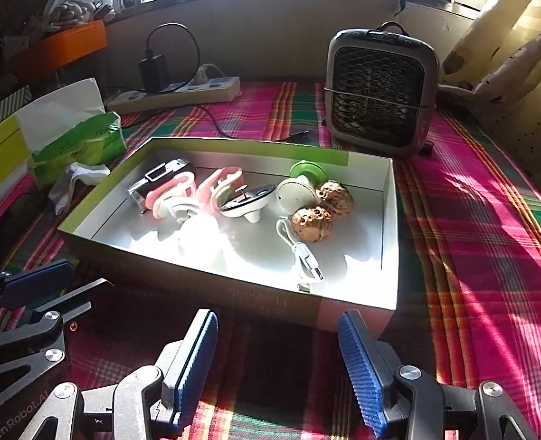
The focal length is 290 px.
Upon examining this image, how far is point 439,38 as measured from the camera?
0.453 metres

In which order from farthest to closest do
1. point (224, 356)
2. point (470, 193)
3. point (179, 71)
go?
1. point (179, 71)
2. point (470, 193)
3. point (224, 356)

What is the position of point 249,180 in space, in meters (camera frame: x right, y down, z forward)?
(-0.019, -0.037, 0.272)

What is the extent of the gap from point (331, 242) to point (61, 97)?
371 millimetres

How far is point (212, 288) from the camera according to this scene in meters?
0.161

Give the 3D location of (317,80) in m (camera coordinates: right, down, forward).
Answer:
(0.094, -0.287, 0.545)

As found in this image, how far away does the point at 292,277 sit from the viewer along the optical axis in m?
0.189

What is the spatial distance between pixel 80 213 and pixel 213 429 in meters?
0.194

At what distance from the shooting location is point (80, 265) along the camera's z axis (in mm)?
206

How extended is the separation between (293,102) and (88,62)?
524 millimetres

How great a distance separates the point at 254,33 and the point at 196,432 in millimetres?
649

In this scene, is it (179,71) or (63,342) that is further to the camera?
(179,71)

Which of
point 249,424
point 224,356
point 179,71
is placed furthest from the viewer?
point 179,71

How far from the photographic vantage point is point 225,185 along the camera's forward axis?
24.0cm

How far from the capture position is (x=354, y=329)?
96 mm

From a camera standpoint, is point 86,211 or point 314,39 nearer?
point 86,211

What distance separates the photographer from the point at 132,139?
0.381 m

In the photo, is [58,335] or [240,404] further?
[240,404]

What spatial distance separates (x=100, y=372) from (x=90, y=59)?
0.711m

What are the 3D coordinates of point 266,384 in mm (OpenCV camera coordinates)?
(-3, 87, 139)

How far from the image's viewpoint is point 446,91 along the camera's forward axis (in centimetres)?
41.9

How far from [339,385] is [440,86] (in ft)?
1.666

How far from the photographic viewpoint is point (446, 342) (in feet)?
0.474
